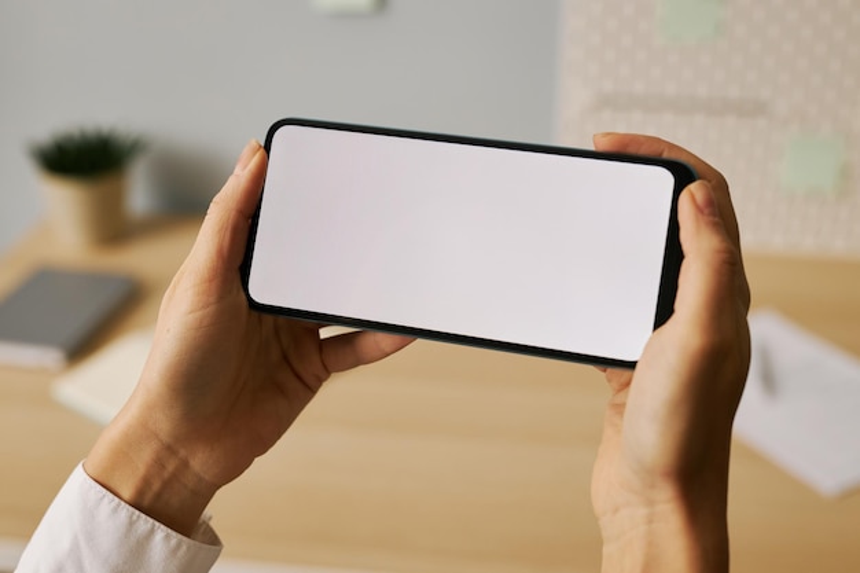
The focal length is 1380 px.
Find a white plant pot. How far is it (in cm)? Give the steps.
Location: (87, 208)
Endpoints: (46, 199), (127, 213)
Size in the image = sqrt((127 - 46)**2 + (213 - 199)**2) = 82 px
Physical size ~ 10.0 cm
Distance = focal length * physical size / size in the image = 1380 * 10.0 / 82 = 168.3 cm
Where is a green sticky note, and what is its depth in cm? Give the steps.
Location: (813, 164)
Endpoints: (785, 188), (842, 138)
Size in the image = sqrt((842 - 785)**2 + (188 - 138)**2) = 76 px
Physical size ~ 9.1 cm
Distance = focal length * physical size / size in the image = 1380 * 9.1 / 76 = 165.2 cm
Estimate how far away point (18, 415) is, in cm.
133.6
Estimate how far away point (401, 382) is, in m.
1.411
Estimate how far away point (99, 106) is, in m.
1.769
